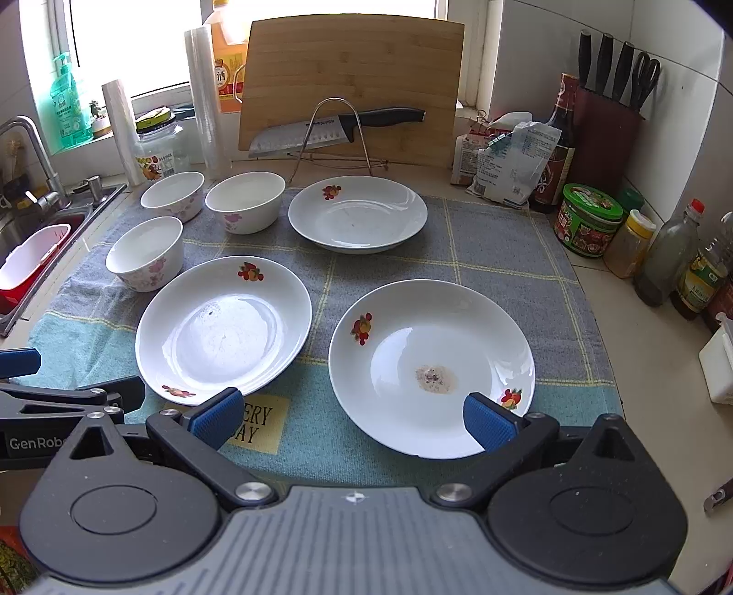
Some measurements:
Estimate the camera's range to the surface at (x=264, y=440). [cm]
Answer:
26.4 centimetres
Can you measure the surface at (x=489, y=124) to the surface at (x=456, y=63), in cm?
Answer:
12.8 centimetres
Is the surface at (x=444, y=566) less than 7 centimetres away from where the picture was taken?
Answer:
Yes
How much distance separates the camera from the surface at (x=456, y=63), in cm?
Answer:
40.0 centimetres
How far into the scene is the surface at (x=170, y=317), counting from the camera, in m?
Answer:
0.332 metres
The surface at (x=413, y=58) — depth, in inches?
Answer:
16.1 inches
